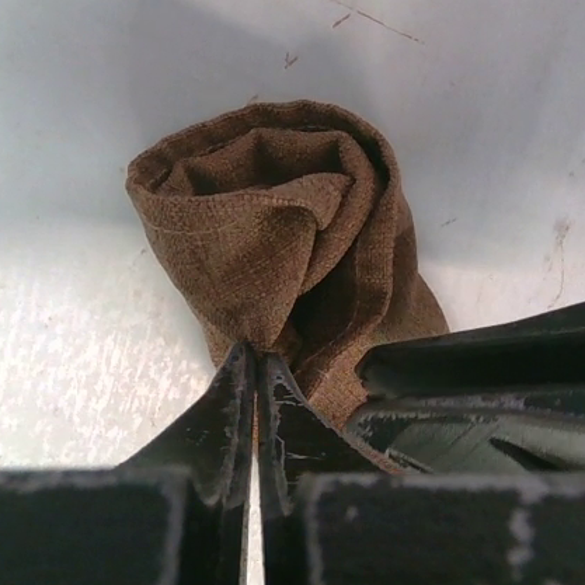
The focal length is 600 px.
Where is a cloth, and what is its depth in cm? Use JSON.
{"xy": [305, 183], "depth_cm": 13.8}
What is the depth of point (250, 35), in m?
0.16
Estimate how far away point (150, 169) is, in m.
0.15
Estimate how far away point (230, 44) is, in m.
0.16
